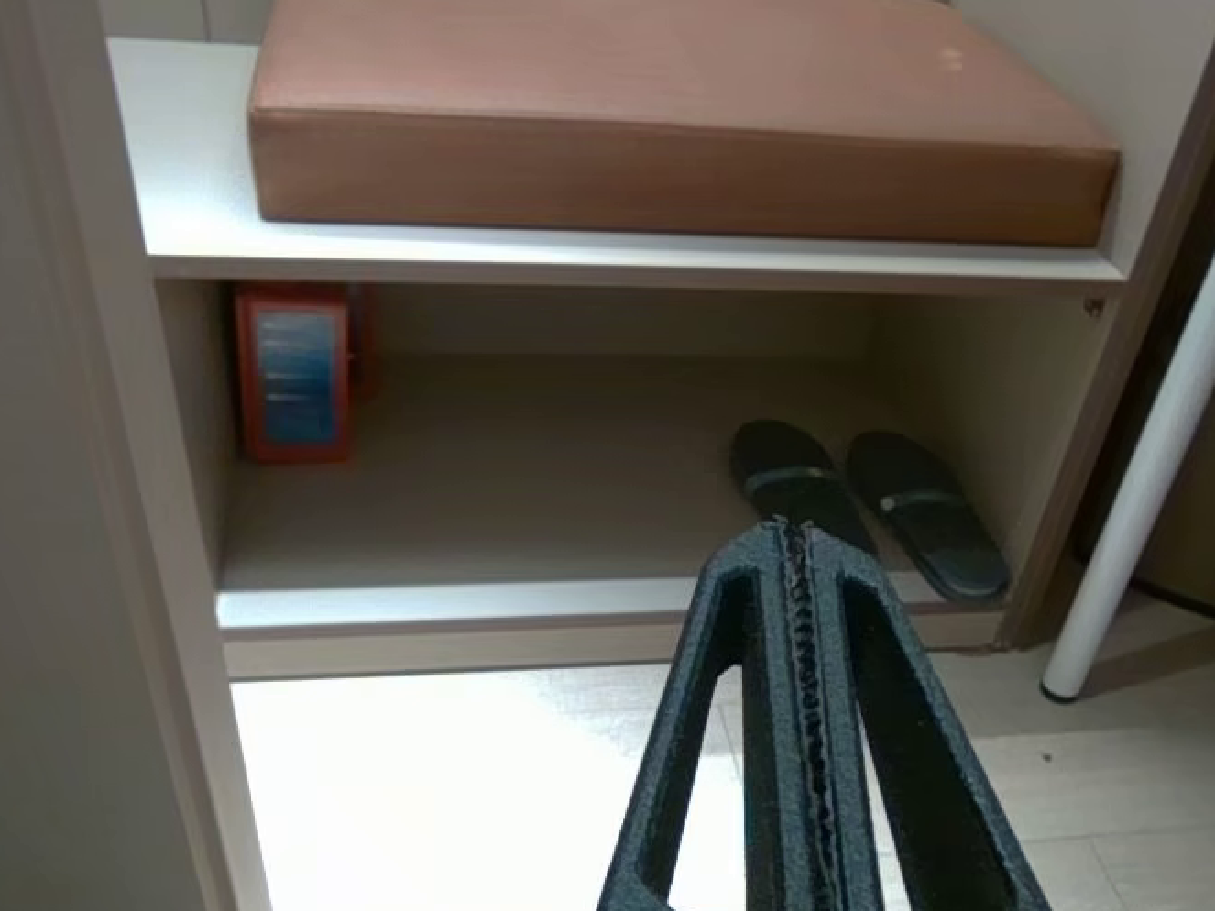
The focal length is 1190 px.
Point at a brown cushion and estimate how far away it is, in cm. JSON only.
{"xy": [486, 96], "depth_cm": 88.2}
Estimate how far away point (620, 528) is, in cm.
123.8
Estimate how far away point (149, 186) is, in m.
0.920
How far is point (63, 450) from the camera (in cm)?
49.7
